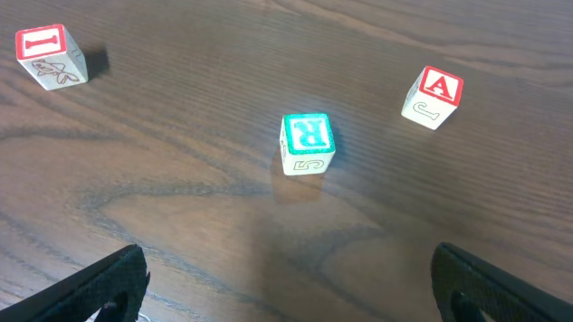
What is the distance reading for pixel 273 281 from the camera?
0.171 metres

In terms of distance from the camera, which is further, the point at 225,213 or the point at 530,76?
the point at 530,76

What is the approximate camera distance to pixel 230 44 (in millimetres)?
253

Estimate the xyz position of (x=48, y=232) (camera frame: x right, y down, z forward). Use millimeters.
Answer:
(-141, 42, 171)

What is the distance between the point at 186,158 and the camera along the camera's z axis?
0.658 ft

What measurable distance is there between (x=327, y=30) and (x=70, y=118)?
223mm

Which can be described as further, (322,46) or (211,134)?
(322,46)

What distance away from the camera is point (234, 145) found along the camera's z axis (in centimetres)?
20.9

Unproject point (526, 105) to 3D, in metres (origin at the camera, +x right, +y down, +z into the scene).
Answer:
(0.209, -0.048, 0.254)

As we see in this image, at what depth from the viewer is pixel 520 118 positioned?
0.808ft

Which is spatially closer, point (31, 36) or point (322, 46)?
point (31, 36)

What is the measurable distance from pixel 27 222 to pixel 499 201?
30.8 centimetres

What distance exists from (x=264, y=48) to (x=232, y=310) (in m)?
0.204

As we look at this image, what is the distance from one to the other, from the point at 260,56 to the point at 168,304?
0.196 m

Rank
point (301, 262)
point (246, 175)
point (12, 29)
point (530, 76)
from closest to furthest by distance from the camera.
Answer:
1. point (301, 262)
2. point (246, 175)
3. point (12, 29)
4. point (530, 76)

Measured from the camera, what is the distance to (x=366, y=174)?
0.209 meters

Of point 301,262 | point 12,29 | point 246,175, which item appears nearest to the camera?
point 301,262

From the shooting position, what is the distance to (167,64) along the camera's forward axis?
9.30 inches

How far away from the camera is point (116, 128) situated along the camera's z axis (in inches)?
8.11

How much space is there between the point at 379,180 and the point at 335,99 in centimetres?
7.5

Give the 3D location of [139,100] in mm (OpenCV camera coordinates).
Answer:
(-110, -45, 218)

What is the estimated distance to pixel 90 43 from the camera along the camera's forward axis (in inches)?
9.41
